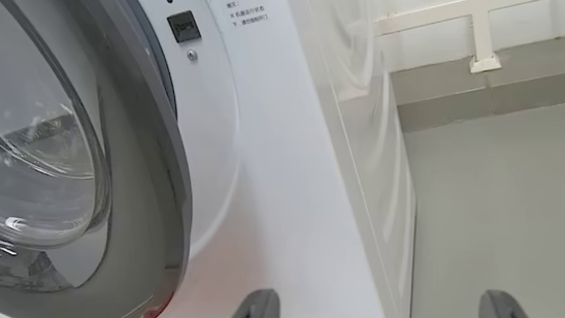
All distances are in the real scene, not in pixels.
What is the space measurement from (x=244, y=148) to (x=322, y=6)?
0.153 metres

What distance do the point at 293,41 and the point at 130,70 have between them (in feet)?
0.418

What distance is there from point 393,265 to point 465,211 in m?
0.324

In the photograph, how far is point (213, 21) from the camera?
451 millimetres

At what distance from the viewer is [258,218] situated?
1.705ft

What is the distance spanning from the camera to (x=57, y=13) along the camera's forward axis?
0.370m

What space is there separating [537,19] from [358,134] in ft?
3.232

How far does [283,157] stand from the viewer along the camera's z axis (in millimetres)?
480

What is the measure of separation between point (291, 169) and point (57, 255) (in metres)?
0.258

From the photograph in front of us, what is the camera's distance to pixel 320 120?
45.5cm

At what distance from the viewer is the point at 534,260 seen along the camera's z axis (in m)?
0.711

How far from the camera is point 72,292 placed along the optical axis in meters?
0.546

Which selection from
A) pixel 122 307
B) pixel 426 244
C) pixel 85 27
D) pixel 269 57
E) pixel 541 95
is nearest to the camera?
pixel 85 27

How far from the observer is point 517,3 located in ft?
3.839

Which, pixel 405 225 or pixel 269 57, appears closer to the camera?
pixel 269 57

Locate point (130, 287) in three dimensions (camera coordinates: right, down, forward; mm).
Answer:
(-145, 124, 502)

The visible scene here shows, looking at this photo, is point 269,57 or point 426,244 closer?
point 269,57

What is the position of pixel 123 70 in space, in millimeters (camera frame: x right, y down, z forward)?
(-109, -60, 384)

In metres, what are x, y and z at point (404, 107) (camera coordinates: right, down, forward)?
(0.291, -0.122, 1.213)

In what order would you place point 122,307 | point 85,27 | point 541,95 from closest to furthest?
point 85,27, point 122,307, point 541,95

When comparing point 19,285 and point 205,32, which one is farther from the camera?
point 19,285

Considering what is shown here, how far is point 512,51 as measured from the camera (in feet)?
4.270

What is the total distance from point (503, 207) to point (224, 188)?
0.562 meters
